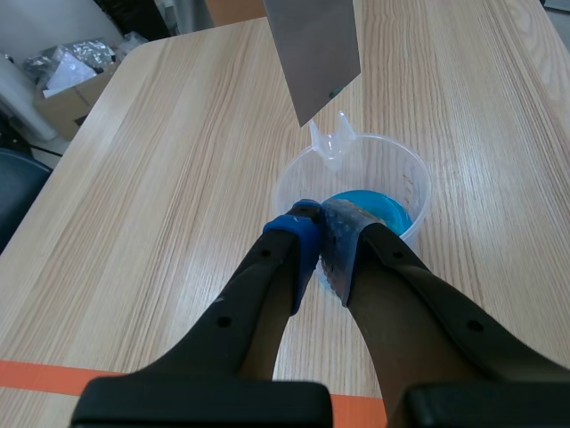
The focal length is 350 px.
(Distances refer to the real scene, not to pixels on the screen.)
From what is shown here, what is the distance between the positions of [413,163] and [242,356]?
0.573 feet

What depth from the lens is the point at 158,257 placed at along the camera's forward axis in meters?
0.33

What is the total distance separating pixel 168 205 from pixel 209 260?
0.304ft

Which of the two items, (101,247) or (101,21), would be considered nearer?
(101,247)

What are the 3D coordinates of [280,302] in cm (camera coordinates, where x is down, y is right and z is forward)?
(2.2, -0.2, 9.4)

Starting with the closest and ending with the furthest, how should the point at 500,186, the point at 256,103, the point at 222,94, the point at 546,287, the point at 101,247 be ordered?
the point at 546,287 < the point at 500,186 < the point at 101,247 < the point at 256,103 < the point at 222,94

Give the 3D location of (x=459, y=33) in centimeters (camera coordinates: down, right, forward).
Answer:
(-22.0, 20.1, 40.8)

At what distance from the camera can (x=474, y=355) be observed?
0.198 ft

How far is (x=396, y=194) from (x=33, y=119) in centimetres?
218.6

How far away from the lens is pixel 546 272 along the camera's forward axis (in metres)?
0.24

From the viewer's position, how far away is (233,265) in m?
0.30

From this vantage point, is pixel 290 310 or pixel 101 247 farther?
pixel 101 247

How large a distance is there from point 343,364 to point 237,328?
192mm

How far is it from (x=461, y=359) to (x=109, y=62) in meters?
2.24

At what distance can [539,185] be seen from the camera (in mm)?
275

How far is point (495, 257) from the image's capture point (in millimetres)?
252

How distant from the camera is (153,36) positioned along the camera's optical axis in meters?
2.06

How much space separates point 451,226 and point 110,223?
13.16 inches

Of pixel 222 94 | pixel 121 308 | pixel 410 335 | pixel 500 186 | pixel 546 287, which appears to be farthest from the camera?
pixel 222 94

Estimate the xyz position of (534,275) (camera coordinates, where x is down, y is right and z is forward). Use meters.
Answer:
(0.038, 0.169, 0.238)

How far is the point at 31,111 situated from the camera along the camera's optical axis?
1.81 m

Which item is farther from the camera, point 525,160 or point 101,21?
point 101,21

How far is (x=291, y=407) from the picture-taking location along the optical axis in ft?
0.14
